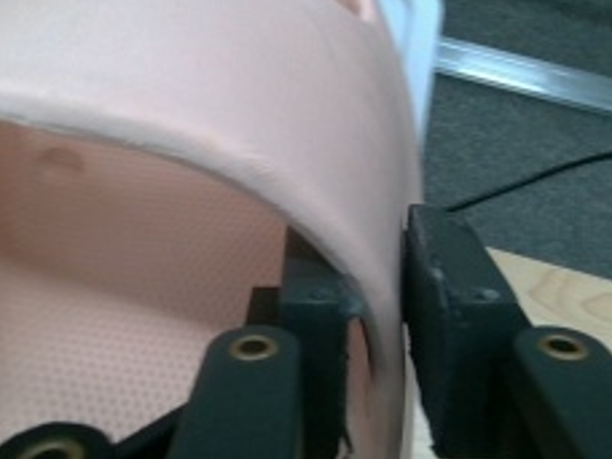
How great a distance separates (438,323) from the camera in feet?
0.26

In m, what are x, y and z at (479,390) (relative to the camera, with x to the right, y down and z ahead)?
(0.023, 0.021, 0.077)

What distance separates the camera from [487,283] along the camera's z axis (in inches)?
3.15

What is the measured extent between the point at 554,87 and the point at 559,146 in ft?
0.45

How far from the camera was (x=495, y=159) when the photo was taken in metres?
1.10

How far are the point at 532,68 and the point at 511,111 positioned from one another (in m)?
0.12

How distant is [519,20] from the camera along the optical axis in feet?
4.02

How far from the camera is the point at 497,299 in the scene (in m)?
0.08

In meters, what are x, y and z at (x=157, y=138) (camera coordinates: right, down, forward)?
(-0.019, -0.012, 0.076)

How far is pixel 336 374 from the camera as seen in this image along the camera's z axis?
7.8cm

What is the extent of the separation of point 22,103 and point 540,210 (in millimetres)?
1087

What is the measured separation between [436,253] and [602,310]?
27.7 cm

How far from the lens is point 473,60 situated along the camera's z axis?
3.871ft

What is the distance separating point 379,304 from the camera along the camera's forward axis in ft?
0.29

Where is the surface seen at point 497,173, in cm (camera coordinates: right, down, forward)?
(36.3, -10.6, 108.7)

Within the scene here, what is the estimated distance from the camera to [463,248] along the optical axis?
91 millimetres
